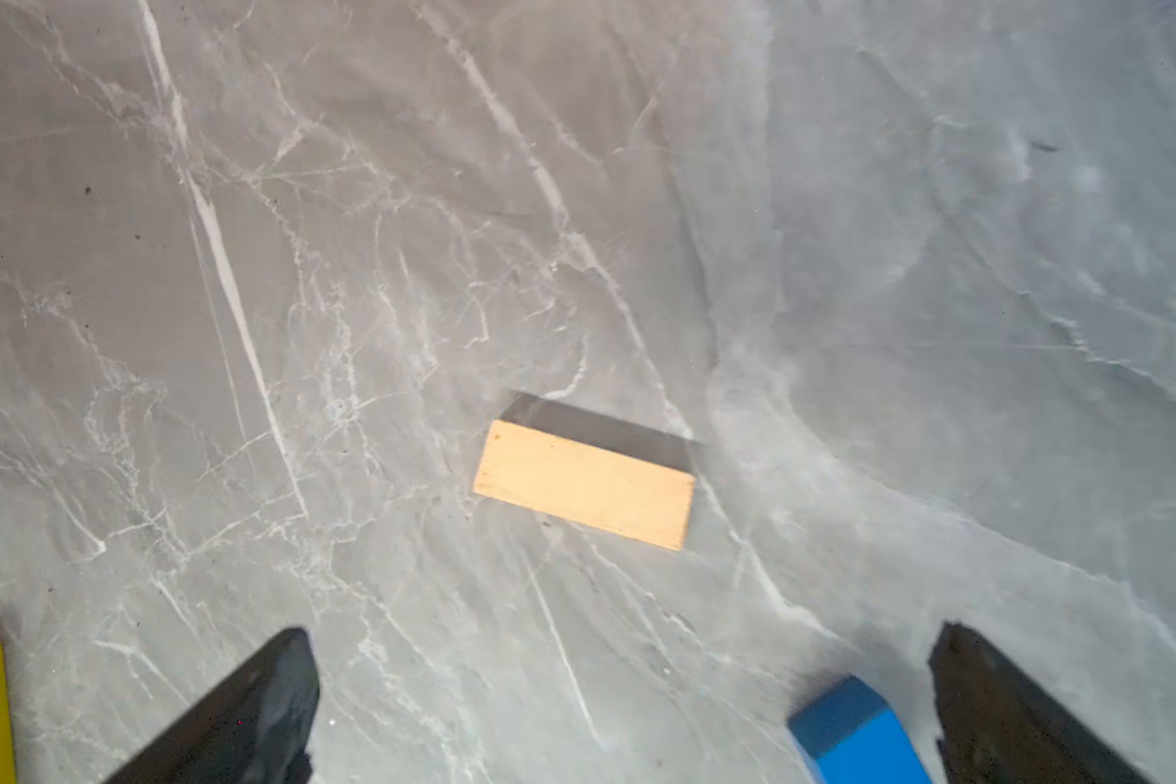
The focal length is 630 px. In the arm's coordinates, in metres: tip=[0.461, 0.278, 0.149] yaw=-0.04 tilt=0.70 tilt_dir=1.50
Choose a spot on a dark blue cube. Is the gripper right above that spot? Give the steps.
Dark blue cube: pixel (871, 775)
Going straight down, the gripper lands at: (607, 542)
Gap right in the picture: about 0.080 m
Gap up in the picture: about -0.061 m
Picture right, in the arm's axes = (cos(yaw), sin(yaw)) = (cos(-0.04), sin(-0.04)) = (0.999, -0.040)
Picture up, in the arm's axes = (-sin(yaw), cos(yaw)) = (0.040, 0.999)
Move = gap right * picture right + gap up * picture up = 0.080 * (0.999, -0.040) + (-0.061) * (0.040, 0.999) = (0.077, -0.064) m
Goal = tip + move = (0.461, 0.278) + (0.077, -0.064) = (0.538, 0.214) m
Distance to move = sqrt(0.077^2 + (-0.064)^2) = 0.100 m
Lined up (within 0.02 m)? 0.100 >= 0.02, so no
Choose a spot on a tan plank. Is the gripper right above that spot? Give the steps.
Tan plank: pixel (586, 485)
Going straight down, the gripper lands at: (607, 542)
Gap right in the picture: about -0.008 m
Gap up in the picture: about 0.020 m
Picture right, in the arm's axes = (cos(yaw), sin(yaw)) = (cos(-0.04), sin(-0.04)) = (0.999, -0.040)
Picture up, in the arm's axes = (-sin(yaw), cos(yaw)) = (0.040, 0.999)
Move = gap right * picture right + gap up * picture up = -0.008 * (0.999, -0.040) + 0.020 * (0.040, 0.999) = (-0.007, 0.020) m
Goal = tip + move = (0.461, 0.278) + (-0.007, 0.020) = (0.454, 0.298) m
Distance to move = sqrt((-0.007)^2 + 0.020^2) = 0.021 m
Lined up (within 0.02 m)? 0.021 >= 0.02, so no
